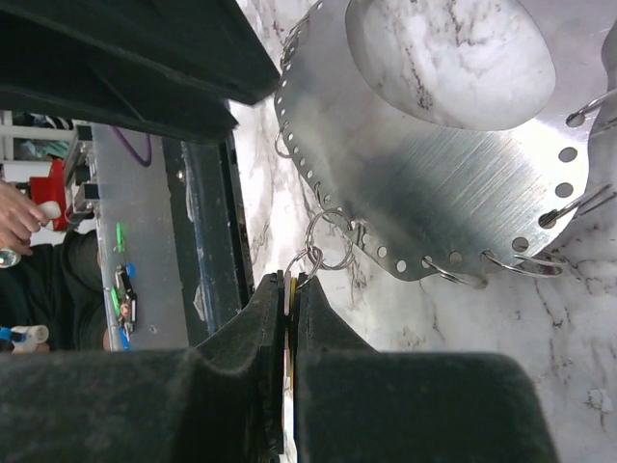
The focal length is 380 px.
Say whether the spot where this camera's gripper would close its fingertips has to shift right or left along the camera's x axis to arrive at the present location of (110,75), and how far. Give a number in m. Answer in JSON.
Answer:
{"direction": "left", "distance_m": 0.057}

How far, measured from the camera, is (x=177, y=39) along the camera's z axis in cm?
9.6

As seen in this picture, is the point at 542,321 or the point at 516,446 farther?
the point at 542,321

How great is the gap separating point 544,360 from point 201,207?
0.306 metres

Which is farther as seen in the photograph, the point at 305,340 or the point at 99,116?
the point at 99,116

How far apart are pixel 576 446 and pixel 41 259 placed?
3.992 ft

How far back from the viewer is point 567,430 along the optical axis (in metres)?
0.131

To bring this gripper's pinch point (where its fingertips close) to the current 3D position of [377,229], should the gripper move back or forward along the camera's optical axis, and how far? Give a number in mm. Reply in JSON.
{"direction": "forward", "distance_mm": 20}

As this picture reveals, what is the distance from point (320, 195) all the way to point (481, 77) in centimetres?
8.9

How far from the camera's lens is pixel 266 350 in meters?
0.074

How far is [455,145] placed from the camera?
0.146 m

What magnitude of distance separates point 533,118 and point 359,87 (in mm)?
81

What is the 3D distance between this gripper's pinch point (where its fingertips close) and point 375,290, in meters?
0.062

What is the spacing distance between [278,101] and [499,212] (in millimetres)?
133

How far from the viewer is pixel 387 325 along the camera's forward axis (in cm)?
19.2

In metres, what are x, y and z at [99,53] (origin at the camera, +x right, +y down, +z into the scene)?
(-0.063, -0.054, 0.112)

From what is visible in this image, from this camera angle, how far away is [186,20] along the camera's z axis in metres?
0.099

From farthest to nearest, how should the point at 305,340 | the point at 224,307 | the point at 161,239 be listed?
the point at 161,239, the point at 224,307, the point at 305,340

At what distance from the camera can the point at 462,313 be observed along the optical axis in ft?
0.521

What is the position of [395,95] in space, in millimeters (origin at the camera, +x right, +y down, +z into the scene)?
(39, -65, 176)

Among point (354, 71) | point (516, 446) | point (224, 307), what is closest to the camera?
point (516, 446)

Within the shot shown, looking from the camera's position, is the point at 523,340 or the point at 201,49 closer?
the point at 201,49

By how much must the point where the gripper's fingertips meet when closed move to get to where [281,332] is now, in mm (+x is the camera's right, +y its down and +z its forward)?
(-1, 3, -62)

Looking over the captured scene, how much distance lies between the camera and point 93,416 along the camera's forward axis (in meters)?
0.031

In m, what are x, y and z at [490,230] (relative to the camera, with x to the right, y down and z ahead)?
(0.064, -0.002, 0.134)

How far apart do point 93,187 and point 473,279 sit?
752 millimetres

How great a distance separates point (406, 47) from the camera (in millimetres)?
170
